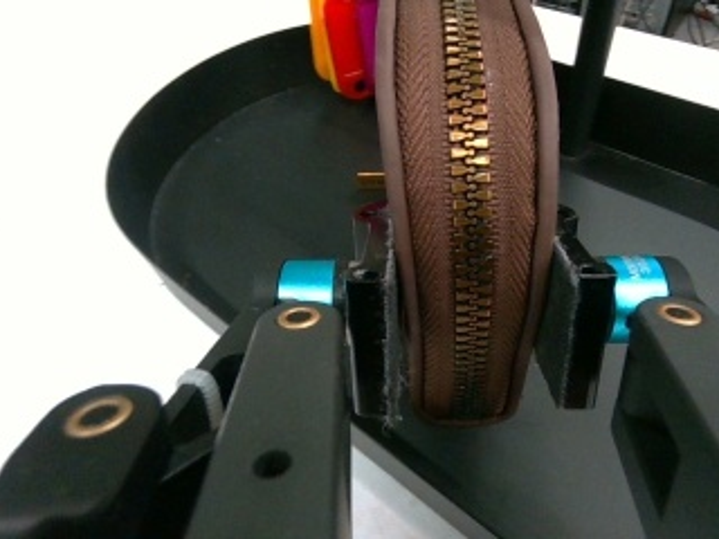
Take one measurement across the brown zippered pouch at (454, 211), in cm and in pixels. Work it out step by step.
Physical size ≈ 2.9 cm
Edges: (393, 214), (557, 206)
Size in the image = √((557 − 393)² + (214 − 206)²) = 164 px
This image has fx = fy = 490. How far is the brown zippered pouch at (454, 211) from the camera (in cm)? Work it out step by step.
Depth = focal length × physical size ÷ size in the image = 490 × 2.9 ÷ 164 = 8.7 cm
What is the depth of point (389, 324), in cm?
8.6
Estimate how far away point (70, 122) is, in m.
0.25
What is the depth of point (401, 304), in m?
0.10
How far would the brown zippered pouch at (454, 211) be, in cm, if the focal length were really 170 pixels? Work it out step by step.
Depth = focal length × physical size ÷ size in the image = 170 × 2.9 ÷ 164 = 3.0 cm
